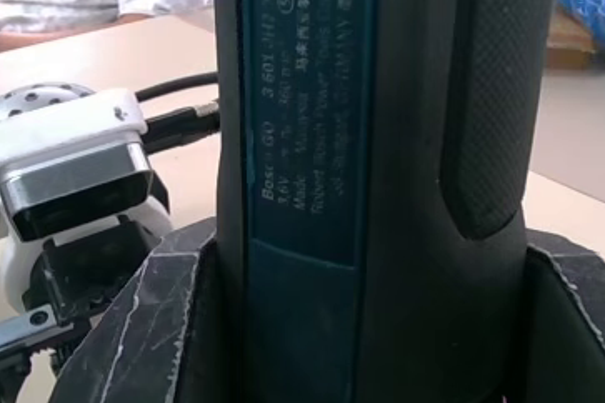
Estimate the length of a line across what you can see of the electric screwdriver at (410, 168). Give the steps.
Real size ≈ 3.2 cm
Edge pixels: (220, 168), (525, 168)
Size in pixels = 525 − 220 = 305 px
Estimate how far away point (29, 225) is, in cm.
18.7
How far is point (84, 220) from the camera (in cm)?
19.7
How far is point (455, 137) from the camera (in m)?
0.06
